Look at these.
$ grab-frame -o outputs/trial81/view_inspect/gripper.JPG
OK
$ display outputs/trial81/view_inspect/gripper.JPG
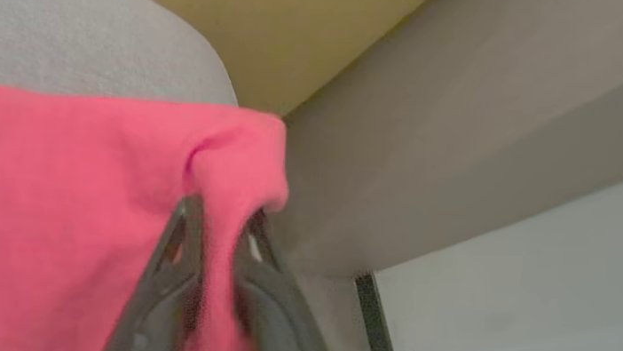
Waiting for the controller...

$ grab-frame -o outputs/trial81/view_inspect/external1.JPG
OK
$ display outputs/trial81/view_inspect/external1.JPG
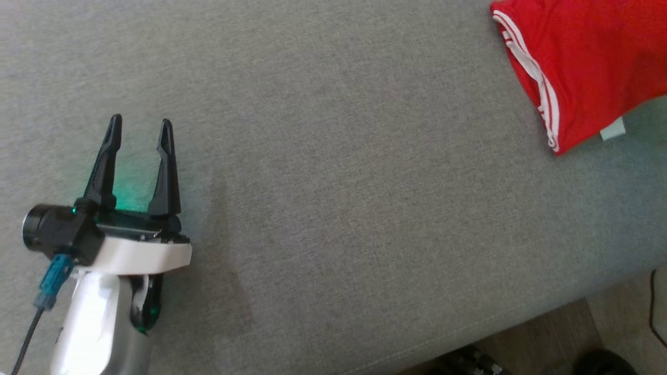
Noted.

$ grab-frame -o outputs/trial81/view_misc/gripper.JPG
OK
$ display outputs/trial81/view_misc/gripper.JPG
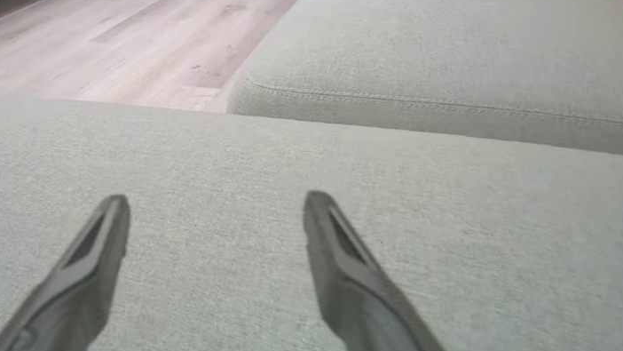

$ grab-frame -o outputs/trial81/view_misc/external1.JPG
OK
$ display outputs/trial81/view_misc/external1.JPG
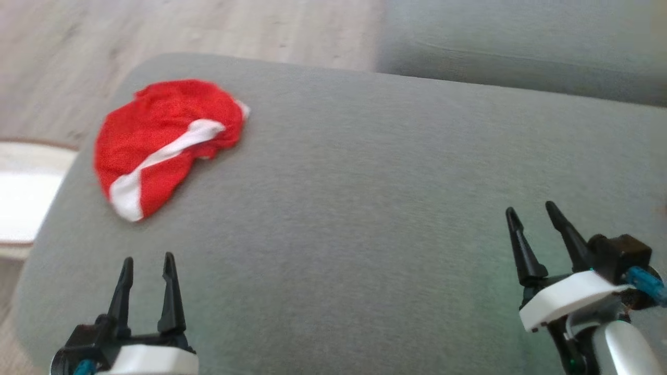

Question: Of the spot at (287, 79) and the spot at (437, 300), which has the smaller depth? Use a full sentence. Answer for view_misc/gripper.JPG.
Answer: Between the spot at (287, 79) and the spot at (437, 300), the one more in the foreground is the spot at (437, 300).

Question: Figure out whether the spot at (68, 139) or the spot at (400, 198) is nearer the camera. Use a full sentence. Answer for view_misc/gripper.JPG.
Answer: In the depth comparison of the spot at (400, 198) and the spot at (68, 139), the closer one is the spot at (400, 198).

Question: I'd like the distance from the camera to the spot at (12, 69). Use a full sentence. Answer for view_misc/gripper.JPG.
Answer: The spot at (12, 69) appears at a camera distance of 1.418 m.

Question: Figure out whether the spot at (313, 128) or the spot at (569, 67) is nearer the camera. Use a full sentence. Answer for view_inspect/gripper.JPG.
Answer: Of the spot at (569, 67) and the spot at (313, 128), the camera is closer to the spot at (569, 67).

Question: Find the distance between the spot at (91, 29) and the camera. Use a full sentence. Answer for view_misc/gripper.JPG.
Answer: The spot at (91, 29) sits 1.749 m from the camera.

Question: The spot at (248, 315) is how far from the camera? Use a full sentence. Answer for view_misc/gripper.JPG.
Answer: The spot at (248, 315) lies at roughly 0.223 m from the camera.

